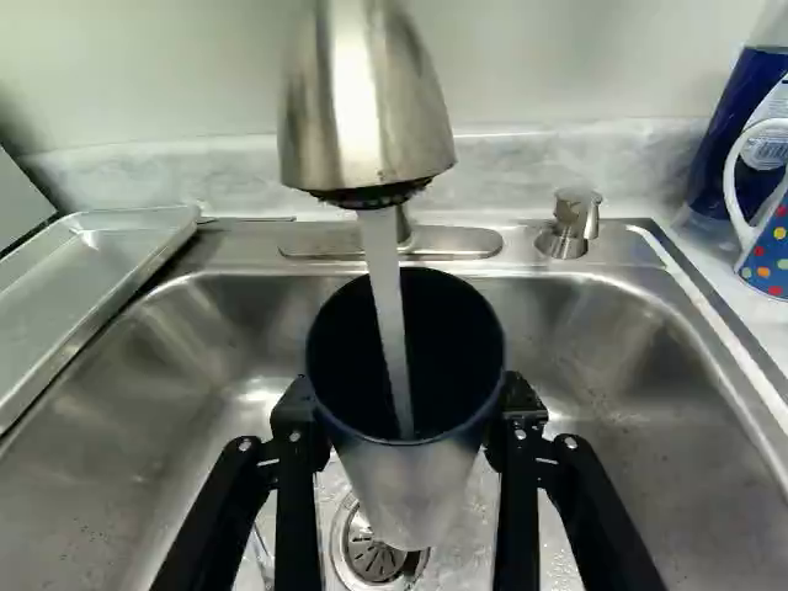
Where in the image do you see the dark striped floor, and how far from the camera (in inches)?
I can't spot any dark striped floor.
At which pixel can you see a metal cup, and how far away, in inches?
(409,483), 4.3 inches
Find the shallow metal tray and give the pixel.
(105,266)
